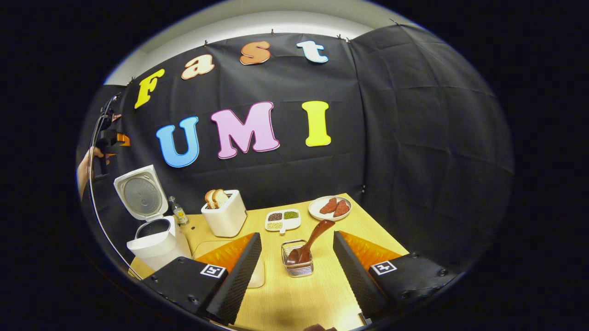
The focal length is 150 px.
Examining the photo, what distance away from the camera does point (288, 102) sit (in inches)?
29.78

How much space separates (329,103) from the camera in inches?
31.88

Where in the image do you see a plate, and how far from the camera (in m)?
(329,208), 0.636 m

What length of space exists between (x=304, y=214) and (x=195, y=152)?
0.701m

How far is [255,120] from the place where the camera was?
73.9 centimetres

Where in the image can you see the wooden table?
(294, 299)

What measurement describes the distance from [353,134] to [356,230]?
2.219 feet

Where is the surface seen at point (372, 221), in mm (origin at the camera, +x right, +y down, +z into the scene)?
(309, 239, 499)

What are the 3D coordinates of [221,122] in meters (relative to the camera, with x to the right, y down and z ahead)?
(-0.407, -0.294, 0.700)

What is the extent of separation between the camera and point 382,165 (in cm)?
83.7

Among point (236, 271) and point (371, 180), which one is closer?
point (236, 271)

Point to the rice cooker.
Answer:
(157, 241)

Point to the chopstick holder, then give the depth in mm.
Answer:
(297,265), 289 mm

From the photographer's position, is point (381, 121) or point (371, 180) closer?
point (381, 121)

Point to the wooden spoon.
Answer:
(310, 241)

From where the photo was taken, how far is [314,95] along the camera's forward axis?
30.71 inches

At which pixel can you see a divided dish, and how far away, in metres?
[282,220], 0.610 metres

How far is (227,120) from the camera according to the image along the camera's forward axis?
2.313 feet

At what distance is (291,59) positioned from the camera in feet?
2.273

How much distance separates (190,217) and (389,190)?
125.9 cm

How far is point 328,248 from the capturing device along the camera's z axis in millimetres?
418

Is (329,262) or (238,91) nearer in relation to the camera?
(329,262)

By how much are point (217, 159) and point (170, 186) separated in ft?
1.326
